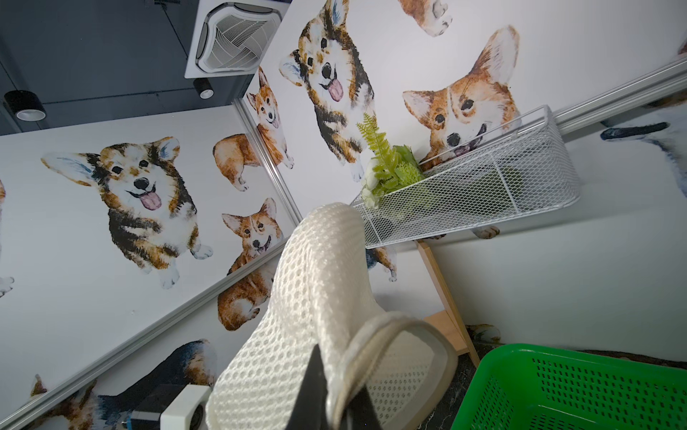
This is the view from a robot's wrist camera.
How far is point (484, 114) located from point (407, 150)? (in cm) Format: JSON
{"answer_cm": 15.0}
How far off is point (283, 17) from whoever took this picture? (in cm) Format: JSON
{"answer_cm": 67.5}
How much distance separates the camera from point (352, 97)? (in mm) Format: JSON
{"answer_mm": 620}
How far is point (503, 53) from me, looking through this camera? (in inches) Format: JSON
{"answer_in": 16.0}
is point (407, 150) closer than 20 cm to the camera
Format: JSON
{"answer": false}
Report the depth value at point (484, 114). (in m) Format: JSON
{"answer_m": 0.453}
